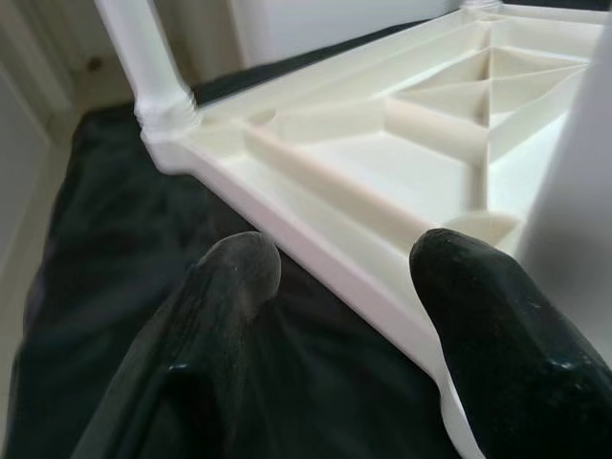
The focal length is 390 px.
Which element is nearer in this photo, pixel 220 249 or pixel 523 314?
pixel 523 314

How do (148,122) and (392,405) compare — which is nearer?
(392,405)

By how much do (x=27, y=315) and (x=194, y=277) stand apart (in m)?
0.246

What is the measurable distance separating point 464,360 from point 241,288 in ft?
0.148

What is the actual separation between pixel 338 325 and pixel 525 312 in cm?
15.5

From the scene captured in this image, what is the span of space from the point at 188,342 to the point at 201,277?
17 millimetres

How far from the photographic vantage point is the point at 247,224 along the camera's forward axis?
264 mm

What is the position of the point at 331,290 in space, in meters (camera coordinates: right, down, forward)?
(0.012, 0.035, 0.217)

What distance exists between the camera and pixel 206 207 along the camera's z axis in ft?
0.964

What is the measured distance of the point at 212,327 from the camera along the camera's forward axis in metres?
0.062

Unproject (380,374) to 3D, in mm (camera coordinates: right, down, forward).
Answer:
(34, 70, 186)

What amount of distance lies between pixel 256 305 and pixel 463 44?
0.477 metres

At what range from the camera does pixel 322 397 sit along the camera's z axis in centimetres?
18.3

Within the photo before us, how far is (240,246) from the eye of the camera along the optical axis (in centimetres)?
9.0

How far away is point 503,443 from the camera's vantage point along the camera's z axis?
6.3cm

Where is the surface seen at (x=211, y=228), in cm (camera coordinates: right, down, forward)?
(-6.9, 0.0, 27.4)

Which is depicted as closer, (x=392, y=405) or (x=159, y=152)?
(x=392, y=405)

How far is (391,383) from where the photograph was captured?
0.593 ft

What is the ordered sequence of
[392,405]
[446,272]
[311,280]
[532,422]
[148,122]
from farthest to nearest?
[148,122]
[311,280]
[392,405]
[446,272]
[532,422]

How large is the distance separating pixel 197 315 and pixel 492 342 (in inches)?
1.97

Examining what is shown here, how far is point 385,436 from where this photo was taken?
164mm

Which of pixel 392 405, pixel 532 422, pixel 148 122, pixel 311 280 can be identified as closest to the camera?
pixel 532 422

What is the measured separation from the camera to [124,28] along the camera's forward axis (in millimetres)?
263
